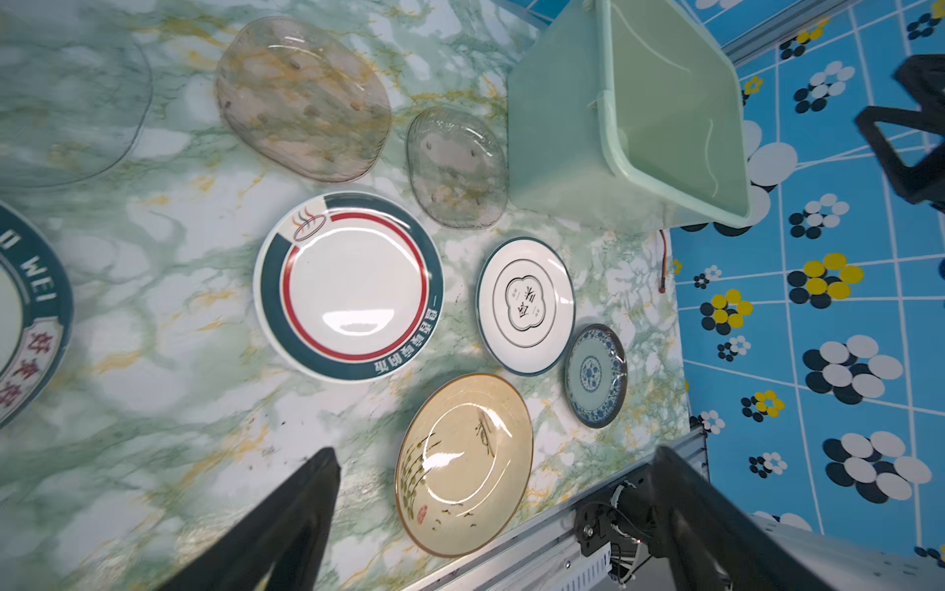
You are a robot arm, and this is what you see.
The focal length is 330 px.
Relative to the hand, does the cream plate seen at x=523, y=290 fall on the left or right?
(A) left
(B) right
(B)
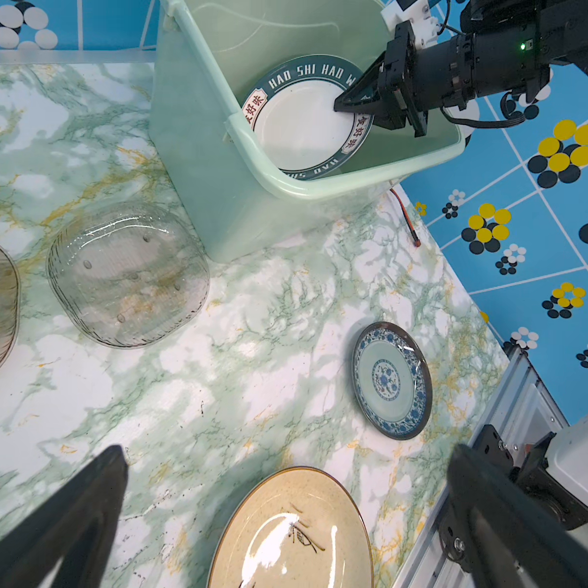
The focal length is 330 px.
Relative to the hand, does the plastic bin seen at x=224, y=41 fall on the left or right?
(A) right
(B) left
(B)
